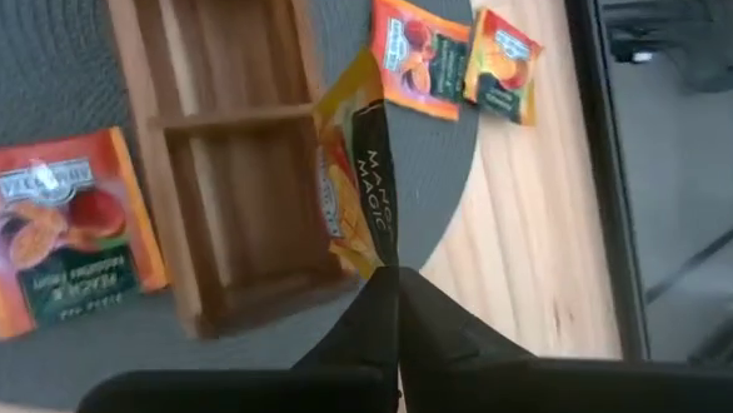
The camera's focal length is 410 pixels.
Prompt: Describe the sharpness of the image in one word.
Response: Blurry

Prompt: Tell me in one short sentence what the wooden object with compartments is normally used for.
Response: It is used for holding and organizing small items.

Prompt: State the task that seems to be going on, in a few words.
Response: sorting tea sachets

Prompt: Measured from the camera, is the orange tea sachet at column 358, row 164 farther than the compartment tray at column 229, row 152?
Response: nope

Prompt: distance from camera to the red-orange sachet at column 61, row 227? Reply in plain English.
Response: It's roughly 169 mm from the lens.

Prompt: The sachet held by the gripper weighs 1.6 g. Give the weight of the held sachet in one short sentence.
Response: The held sachet weighs 1.6 g.

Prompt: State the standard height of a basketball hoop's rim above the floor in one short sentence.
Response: A standard basketball rim is 10 feet, or about 3.05 metres, above the floor.

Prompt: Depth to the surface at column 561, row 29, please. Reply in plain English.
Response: Approximately 350 mm.

